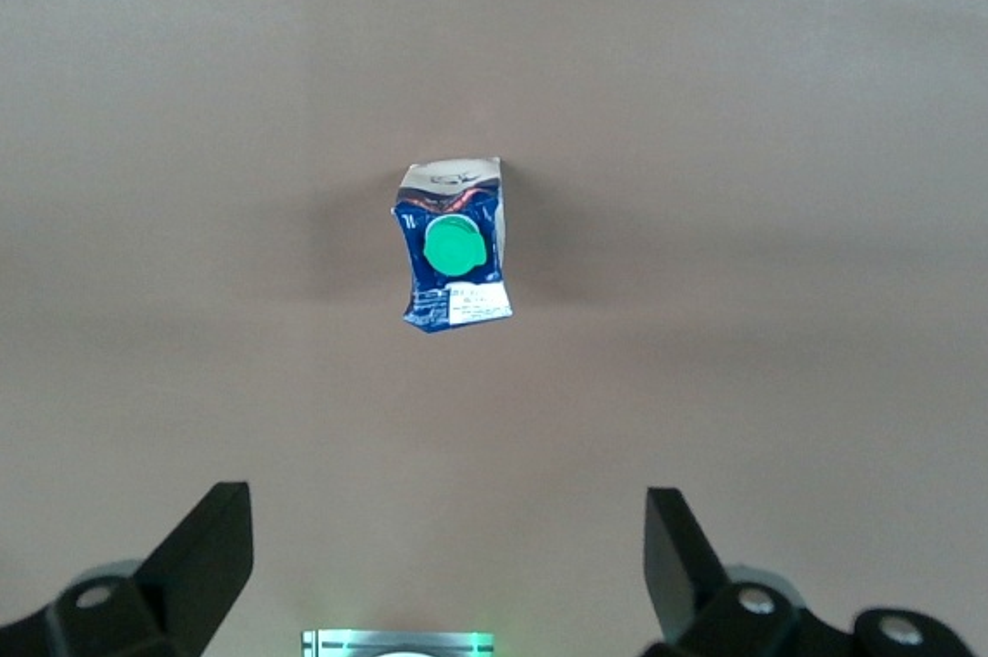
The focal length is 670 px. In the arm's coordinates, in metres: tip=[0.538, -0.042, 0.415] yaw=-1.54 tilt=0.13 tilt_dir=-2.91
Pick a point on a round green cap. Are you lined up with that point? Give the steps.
Round green cap: pixel (454, 249)
Where the gripper would land: (466, 270)
Offset right in the image ≈ -0.007 m
Offset up in the image ≈ 0.012 m
Image right, in the arm's axes = (cos(yaw), sin(yaw)) = (cos(-1.54), sin(-1.54)) = (0.031, -1.000)
Image up, in the arm's axes = (-sin(yaw), cos(yaw)) = (1.000, 0.031)
Move = offset right · image right + offset up · image up = -0.007 · (0.031, -1.000) + 0.012 · (1.000, 0.031) = (0.012, 0.007) m
Target = tip + move = (0.538, -0.042) + (0.012, 0.007) = (0.550, -0.035) m
Length of the move = √(0.012² + 0.007²) = 0.014 m
Lined up (within 0.02 m)? 0.014 < 0.02, so yes
